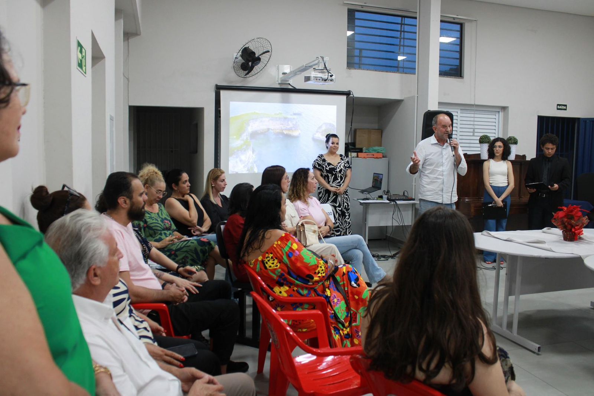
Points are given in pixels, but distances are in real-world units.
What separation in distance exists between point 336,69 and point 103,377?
605cm

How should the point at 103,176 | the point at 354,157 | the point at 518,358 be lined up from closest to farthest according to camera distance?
1. the point at 518,358
2. the point at 103,176
3. the point at 354,157

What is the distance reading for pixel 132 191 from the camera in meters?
2.34

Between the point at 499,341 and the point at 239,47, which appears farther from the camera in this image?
the point at 239,47

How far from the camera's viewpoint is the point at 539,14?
7.50m

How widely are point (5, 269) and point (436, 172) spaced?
4657 mm

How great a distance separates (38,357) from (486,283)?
1424mm

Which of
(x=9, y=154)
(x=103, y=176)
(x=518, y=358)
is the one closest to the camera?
(x=9, y=154)

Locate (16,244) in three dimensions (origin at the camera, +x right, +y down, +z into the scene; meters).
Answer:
(-0.36, 0.06, 0.59)

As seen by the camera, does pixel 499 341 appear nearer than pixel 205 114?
Yes

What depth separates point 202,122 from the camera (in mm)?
6230

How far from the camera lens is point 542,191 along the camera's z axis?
18.0 feet

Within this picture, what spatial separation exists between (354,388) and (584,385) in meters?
1.66

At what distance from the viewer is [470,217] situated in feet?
19.6

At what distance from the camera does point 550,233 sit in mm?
3617

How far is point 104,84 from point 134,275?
1.94m

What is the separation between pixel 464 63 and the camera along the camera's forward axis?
7.16 metres

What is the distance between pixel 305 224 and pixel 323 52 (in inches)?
152

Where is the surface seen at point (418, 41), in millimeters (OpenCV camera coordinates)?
(1728, -2218, 6430)

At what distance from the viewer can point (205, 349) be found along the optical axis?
2045 millimetres

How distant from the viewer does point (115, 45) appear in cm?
506

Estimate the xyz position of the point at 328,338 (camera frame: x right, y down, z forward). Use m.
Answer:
(0.15, 0.69, 2.23)

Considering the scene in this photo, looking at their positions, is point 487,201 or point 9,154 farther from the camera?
point 487,201
